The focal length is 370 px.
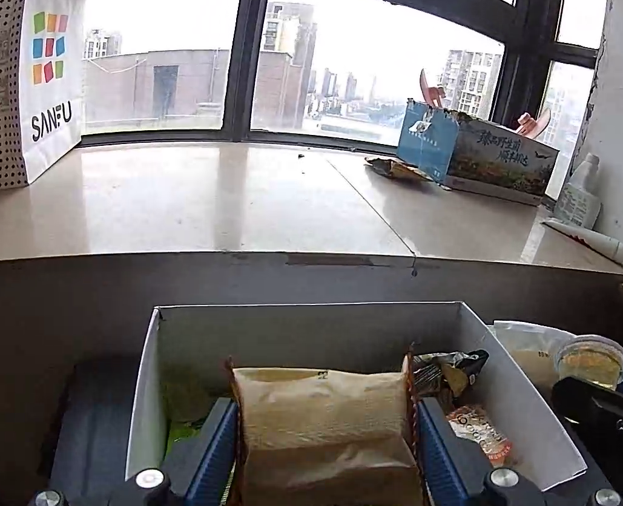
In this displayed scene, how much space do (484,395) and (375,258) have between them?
0.180 metres

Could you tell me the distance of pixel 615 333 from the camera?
593mm

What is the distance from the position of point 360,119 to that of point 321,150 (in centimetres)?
16.2

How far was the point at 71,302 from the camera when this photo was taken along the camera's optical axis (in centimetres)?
32.8

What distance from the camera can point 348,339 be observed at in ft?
1.084

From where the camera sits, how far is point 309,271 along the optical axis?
0.380m

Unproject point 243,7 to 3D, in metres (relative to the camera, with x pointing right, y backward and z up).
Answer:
(-0.155, -0.694, 0.556)

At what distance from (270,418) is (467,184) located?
72.8 centimetres

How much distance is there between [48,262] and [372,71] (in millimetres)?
824

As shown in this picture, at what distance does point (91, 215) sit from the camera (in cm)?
39.7

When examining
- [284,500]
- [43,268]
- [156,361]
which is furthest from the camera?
[43,268]

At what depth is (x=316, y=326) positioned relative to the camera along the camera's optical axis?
0.318 m

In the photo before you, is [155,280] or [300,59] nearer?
[155,280]

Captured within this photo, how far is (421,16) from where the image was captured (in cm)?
79.0

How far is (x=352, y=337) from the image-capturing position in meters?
0.330

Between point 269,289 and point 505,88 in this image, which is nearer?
point 269,289

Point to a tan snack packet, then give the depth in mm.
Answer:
(326, 438), 101 mm

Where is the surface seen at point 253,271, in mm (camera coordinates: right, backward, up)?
(-57, -366, -18)

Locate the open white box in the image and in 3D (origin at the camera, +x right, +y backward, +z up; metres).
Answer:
[529, 393], at (0.175, -0.246, -0.107)
